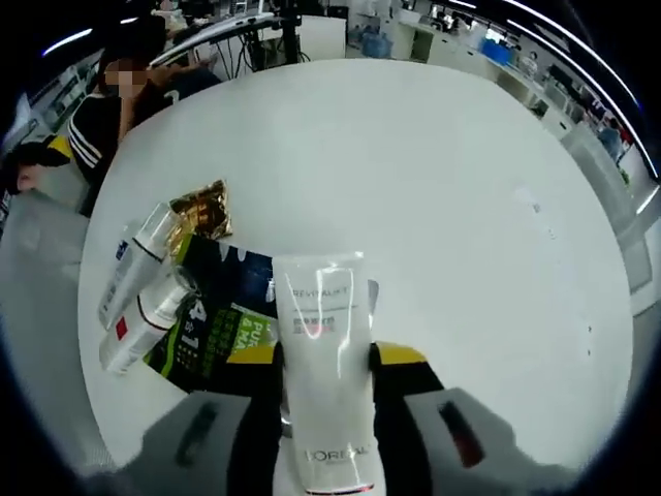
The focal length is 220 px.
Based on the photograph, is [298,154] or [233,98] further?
[233,98]

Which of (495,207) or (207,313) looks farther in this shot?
(495,207)

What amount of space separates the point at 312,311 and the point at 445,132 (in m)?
0.271

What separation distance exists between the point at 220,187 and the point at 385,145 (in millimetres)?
171

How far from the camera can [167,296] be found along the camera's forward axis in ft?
0.371

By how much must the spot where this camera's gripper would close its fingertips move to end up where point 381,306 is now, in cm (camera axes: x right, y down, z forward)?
(2.4, -1.7, 0.8)

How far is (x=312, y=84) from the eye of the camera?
11.08 inches

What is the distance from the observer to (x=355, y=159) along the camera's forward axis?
7.66 inches

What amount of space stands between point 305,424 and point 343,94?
36.8cm

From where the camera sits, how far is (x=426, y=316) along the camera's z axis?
132 millimetres

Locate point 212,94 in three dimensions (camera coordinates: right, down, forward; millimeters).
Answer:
(-221, -290, 292)

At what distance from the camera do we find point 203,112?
25.9 cm

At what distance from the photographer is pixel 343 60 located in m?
0.354

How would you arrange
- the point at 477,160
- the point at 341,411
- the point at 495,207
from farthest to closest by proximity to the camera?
the point at 477,160
the point at 495,207
the point at 341,411

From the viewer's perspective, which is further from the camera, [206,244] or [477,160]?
[477,160]

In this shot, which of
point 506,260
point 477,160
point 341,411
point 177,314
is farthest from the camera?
point 477,160

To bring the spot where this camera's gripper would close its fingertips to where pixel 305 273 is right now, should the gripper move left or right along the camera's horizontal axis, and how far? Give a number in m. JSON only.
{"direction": "left", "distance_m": 0.025}

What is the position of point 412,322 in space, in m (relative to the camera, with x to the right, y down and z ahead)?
(0.056, 0.050, 0.131)

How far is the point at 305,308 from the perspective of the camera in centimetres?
11.9

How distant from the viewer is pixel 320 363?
10.4cm

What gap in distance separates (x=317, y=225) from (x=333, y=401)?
121mm

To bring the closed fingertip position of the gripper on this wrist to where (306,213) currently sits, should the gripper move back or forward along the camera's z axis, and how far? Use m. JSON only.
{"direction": "forward", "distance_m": 0.040}

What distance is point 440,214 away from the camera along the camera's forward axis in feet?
0.552

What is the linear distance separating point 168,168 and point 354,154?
22.1cm

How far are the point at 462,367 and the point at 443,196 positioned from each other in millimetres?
146

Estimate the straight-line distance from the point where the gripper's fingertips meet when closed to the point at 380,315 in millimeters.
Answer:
26

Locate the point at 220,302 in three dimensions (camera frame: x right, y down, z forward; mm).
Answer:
(-73, 37, 131)
